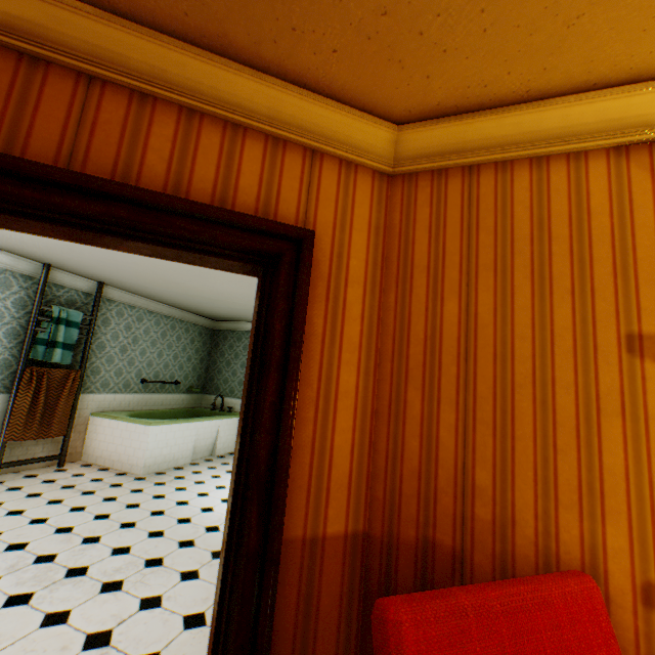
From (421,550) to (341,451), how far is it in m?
0.56

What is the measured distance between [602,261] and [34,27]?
8.59 feet

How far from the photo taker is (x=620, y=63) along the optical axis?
140 cm

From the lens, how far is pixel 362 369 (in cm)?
169

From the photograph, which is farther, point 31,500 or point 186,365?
point 186,365

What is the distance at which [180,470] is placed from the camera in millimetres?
5859

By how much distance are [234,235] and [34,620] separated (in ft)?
9.66

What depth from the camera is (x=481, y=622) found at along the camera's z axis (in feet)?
3.03

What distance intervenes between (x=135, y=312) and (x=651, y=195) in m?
7.66

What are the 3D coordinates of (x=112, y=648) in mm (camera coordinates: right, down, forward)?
(-1346, 2005, 2047)

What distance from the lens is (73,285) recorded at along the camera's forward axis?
18.5ft

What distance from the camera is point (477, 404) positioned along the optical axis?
1.53 m

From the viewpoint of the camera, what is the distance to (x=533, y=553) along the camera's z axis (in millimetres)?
1359

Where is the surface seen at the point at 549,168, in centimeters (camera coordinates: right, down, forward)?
(110, -79, 163)

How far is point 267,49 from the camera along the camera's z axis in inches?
58.4

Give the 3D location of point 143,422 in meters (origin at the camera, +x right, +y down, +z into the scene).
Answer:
(-3.14, 1.62, 5.59)

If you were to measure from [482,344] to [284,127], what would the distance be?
1.47m

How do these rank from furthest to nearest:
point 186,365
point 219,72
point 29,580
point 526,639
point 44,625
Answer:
point 186,365 → point 29,580 → point 44,625 → point 219,72 → point 526,639

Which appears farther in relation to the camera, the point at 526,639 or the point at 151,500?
the point at 151,500

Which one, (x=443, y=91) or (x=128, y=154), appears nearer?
(x=128, y=154)

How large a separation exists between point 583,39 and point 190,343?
27.8ft

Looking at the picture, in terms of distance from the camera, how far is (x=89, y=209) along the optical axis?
4.16 feet

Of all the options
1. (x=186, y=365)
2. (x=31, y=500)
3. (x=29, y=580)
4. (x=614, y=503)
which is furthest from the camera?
(x=186, y=365)
